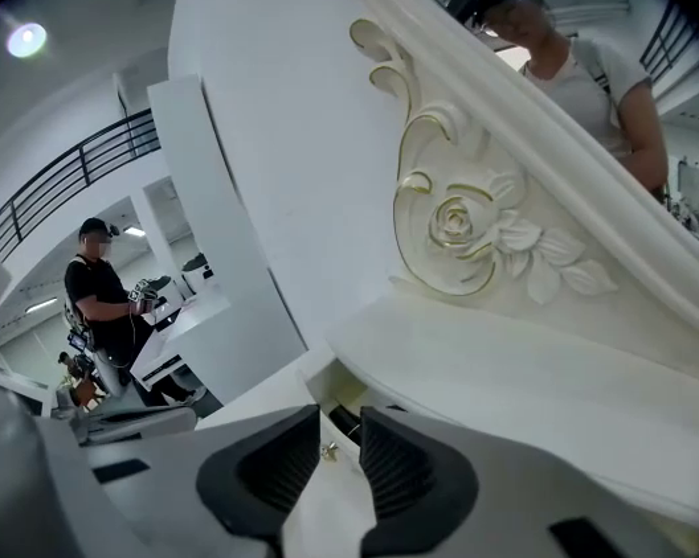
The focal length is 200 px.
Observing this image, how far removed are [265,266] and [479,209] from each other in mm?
950

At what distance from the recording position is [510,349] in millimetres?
138

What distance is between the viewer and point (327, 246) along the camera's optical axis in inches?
17.81

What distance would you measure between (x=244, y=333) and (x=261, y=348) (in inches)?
5.06

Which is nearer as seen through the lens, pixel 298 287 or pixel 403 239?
pixel 403 239

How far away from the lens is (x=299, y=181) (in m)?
0.423

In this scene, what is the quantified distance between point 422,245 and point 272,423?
0.211 meters

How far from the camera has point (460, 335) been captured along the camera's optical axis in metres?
0.174

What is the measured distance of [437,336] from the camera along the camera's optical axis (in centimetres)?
18.1

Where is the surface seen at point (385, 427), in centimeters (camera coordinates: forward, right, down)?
(7.1, 1.6, 6.4)

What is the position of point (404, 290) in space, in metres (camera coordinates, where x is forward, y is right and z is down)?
(0.264, 0.074, 0.014)

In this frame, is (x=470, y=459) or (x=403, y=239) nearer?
(x=470, y=459)

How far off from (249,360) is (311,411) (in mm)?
1049

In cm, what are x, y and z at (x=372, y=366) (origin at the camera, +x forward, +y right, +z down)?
(16.8, 2.1, 7.8)

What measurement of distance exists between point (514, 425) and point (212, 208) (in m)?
1.059

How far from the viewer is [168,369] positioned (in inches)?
27.17

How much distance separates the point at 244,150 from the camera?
1.912 feet

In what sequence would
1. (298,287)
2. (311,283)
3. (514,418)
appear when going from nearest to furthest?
(514,418) → (311,283) → (298,287)

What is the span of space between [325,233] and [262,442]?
1.358ft

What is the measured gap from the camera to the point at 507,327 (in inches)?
6.34

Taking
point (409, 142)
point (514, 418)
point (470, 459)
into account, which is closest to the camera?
point (470, 459)

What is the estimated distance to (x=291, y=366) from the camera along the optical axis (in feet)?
1.082

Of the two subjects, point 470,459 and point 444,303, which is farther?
point 444,303
